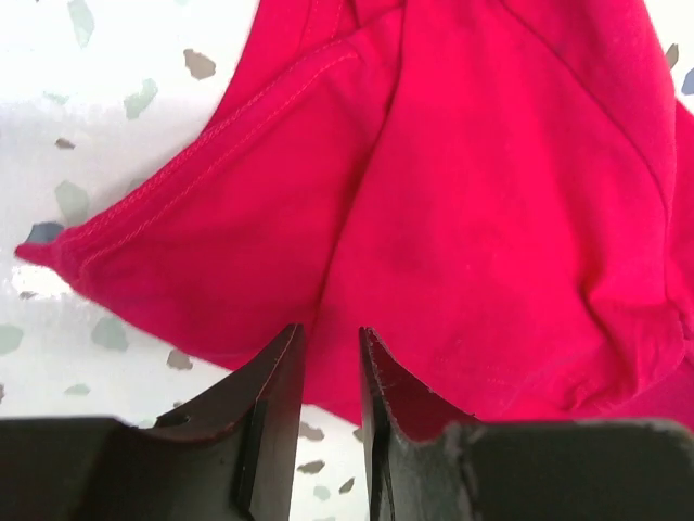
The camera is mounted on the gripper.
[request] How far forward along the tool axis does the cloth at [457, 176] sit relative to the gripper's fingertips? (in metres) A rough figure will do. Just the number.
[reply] 0.06
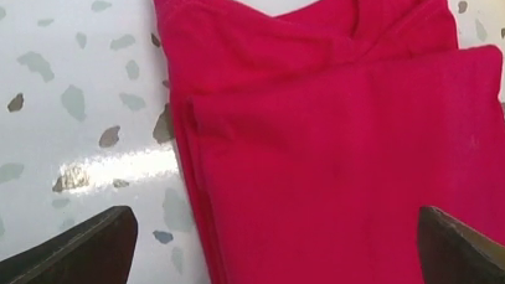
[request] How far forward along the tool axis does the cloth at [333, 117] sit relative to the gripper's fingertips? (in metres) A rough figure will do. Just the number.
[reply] 0.13
